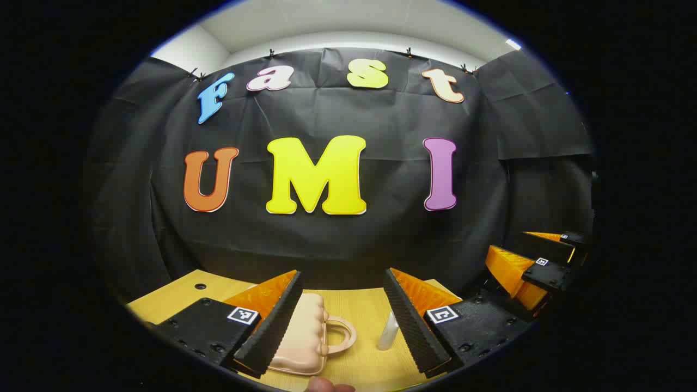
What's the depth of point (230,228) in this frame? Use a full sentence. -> Point (230,228) lies at roughly 50.4 cm from the camera.
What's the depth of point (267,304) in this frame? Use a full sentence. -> Point (267,304) lies at roughly 7.2 cm from the camera.
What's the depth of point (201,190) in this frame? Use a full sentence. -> Point (201,190) lies at roughly 50.2 cm from the camera.
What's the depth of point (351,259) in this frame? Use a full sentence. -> Point (351,259) lies at roughly 53.4 cm from the camera.
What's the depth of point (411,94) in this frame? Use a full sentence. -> Point (411,94) lies at roughly 56.4 cm from the camera.
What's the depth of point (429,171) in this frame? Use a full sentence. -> Point (429,171) lies at roughly 55.2 cm from the camera.
